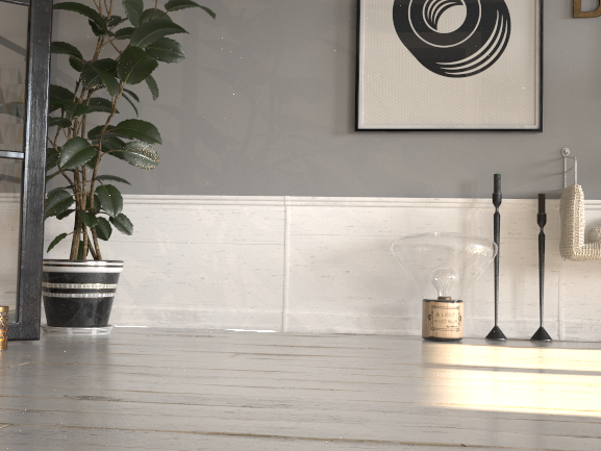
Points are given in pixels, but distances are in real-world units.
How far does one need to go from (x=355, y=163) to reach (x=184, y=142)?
0.79 metres

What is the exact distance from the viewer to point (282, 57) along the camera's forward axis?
164 inches

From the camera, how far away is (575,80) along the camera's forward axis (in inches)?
157

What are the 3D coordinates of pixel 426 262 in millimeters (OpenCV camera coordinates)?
(492, 146, 3614)

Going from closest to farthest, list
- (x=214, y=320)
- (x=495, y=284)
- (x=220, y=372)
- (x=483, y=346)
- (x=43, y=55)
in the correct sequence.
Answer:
1. (x=220, y=372)
2. (x=43, y=55)
3. (x=483, y=346)
4. (x=495, y=284)
5. (x=214, y=320)

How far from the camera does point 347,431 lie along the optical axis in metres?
1.68

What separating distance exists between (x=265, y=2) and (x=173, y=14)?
432 mm

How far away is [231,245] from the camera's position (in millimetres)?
4148

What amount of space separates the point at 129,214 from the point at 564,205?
6.29ft

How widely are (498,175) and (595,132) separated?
1.59 ft

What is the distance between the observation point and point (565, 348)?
3.55 m

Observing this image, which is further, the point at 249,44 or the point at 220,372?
the point at 249,44

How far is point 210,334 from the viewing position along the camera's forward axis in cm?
380

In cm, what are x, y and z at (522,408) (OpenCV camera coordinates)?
(48, 40, 203)

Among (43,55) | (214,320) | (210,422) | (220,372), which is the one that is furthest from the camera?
(214,320)

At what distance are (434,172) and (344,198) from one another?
413 mm

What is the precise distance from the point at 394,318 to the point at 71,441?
8.51 ft

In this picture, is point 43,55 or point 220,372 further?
point 43,55

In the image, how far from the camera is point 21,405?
1.91 metres

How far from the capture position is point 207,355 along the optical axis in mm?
2974

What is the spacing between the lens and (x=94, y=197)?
3.90 metres

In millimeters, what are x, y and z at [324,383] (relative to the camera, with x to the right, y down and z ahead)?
(61, 402, 2360)

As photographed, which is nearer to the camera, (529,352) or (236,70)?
(529,352)
